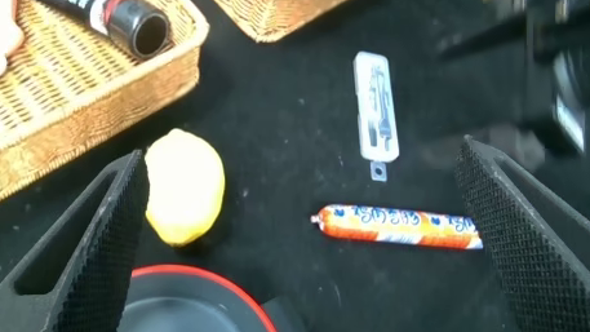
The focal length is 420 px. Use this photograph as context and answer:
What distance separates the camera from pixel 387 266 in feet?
1.209

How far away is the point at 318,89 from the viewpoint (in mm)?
435

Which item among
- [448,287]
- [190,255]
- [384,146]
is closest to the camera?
[190,255]

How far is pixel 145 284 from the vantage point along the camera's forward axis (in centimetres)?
28.0

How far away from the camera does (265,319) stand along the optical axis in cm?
25.7

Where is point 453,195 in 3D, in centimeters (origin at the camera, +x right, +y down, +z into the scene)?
(15.7, 3.0, 42.5)

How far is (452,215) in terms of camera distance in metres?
0.414

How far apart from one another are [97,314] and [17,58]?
351mm

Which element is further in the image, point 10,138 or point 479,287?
point 479,287

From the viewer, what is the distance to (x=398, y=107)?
455 mm

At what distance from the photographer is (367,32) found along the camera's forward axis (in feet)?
1.615

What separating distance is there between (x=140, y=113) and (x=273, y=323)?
0.680 feet

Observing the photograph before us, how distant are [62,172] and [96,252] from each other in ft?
0.919

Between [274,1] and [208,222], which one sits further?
[274,1]

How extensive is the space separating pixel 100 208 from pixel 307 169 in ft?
0.992

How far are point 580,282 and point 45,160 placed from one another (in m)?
0.331

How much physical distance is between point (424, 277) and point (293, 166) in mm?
152

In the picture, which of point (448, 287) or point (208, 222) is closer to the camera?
point (208, 222)

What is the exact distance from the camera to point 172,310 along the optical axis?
11.85 inches

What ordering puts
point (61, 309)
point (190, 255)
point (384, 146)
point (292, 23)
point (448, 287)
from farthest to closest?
point (292, 23) → point (384, 146) → point (448, 287) → point (190, 255) → point (61, 309)

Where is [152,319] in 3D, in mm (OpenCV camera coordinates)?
(-103, 112, 295)

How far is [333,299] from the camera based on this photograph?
0.341 meters

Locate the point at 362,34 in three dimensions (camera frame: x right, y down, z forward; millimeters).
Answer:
(77, -152, 489)
